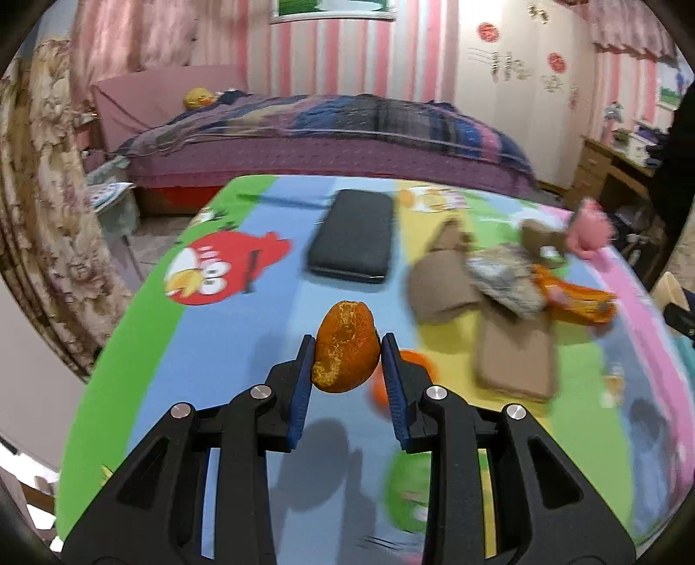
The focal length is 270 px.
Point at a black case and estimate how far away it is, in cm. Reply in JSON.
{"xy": [351, 246], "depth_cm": 25.1}
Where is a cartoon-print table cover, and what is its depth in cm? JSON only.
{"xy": [228, 307], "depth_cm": 20.7}
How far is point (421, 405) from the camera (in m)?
0.07
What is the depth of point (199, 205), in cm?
119.9
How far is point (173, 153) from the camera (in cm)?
100.8
